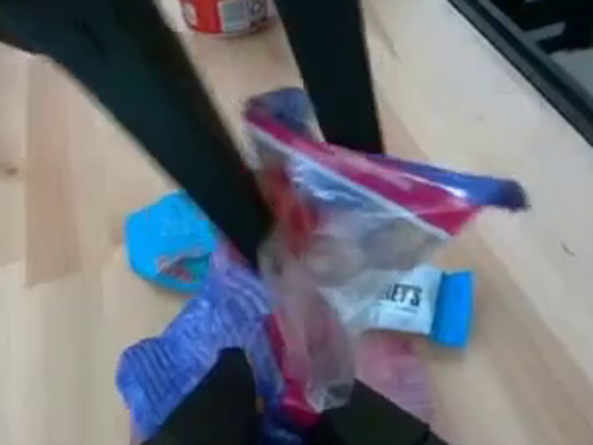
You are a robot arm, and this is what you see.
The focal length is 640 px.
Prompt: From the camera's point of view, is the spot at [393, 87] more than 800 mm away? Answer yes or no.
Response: No.

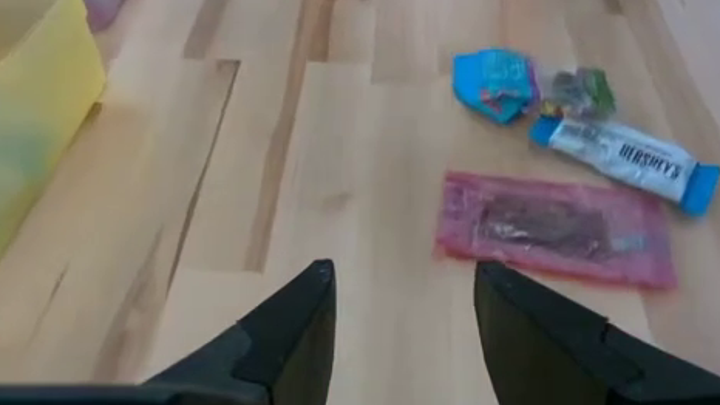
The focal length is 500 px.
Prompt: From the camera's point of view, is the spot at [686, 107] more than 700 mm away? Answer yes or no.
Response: No.

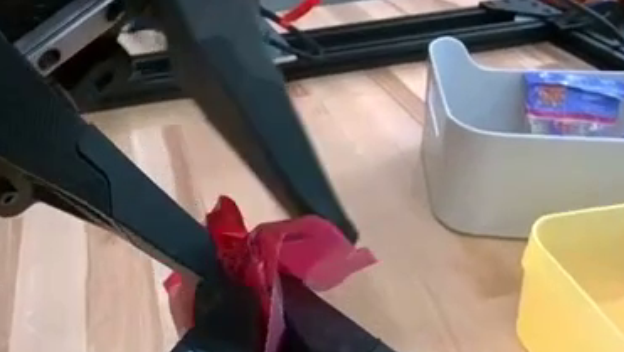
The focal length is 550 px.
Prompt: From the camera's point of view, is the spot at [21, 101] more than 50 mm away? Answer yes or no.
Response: Yes.

